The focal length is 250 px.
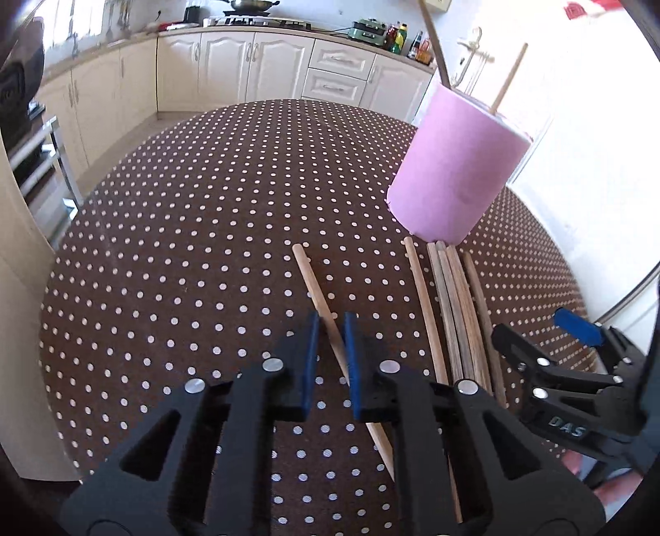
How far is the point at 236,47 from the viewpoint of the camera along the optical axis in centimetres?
116.7

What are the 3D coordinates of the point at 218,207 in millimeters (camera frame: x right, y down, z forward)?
(-71, -30, 147)

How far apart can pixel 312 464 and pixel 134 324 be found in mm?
98

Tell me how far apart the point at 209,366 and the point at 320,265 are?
0.077 metres

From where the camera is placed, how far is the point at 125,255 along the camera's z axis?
4.23 inches

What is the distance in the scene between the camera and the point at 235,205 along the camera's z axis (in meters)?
0.151

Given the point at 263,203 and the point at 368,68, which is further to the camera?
the point at 368,68

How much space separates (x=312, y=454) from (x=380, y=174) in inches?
8.44

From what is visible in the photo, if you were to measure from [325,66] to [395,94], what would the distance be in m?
0.506

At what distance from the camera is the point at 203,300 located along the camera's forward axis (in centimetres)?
10.8

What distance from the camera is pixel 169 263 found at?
0.374 feet

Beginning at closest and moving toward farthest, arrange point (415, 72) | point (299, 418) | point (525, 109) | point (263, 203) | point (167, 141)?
1. point (299, 418)
2. point (263, 203)
3. point (167, 141)
4. point (525, 109)
5. point (415, 72)

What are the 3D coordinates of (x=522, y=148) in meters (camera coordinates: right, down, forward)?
(0.122, -0.069, 0.120)

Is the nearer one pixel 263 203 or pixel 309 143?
pixel 263 203

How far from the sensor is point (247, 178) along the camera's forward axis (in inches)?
6.71

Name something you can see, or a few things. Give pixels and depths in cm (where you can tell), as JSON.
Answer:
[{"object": "brown dotted tablecloth", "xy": [185, 230], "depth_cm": 12.9}, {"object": "metal rack", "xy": [45, 164]}, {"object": "pink cylindrical holder", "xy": [453, 164], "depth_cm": 14.2}, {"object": "single wooden chopstick", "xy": [309, 276], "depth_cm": 13.0}]

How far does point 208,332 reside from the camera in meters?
0.099

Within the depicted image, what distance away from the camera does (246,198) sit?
0.517 feet
